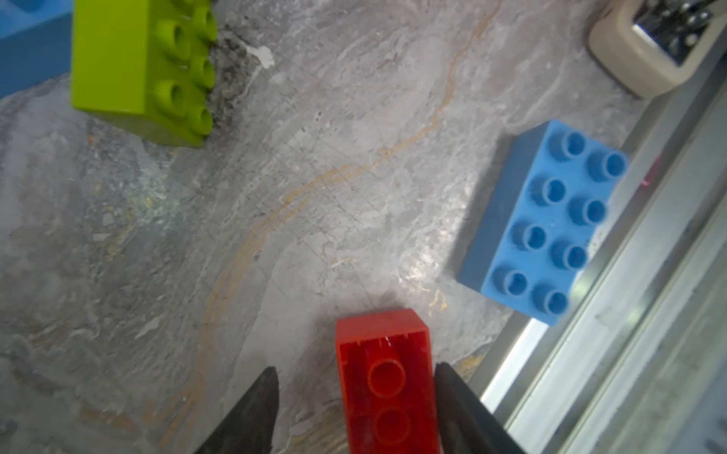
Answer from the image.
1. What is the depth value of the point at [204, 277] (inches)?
4.1in
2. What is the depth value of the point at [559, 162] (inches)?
3.5in
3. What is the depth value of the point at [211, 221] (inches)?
4.0in
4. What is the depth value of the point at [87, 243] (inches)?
3.9in
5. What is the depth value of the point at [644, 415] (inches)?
4.6in
